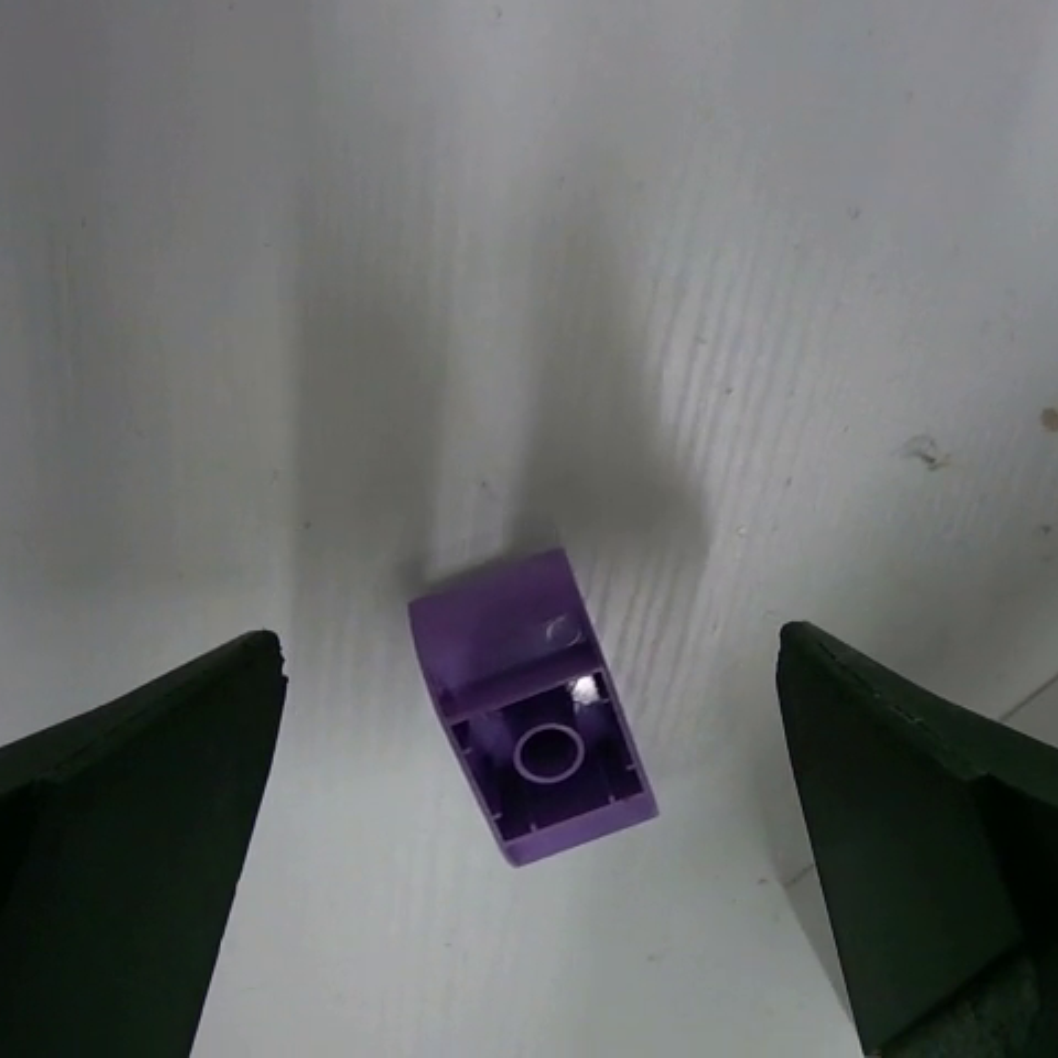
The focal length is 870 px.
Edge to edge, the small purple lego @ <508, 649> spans 3.1 centimeters.
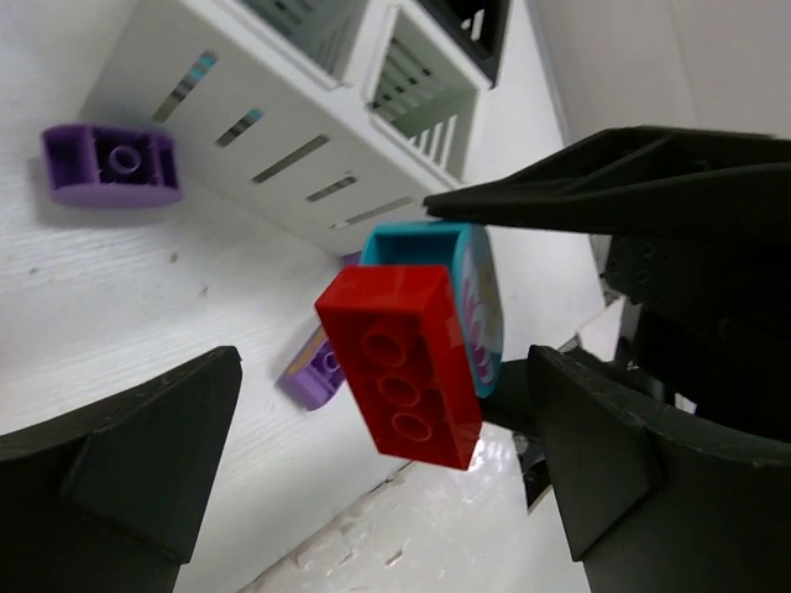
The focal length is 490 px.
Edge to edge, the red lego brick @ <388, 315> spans 3.4 centimeters.
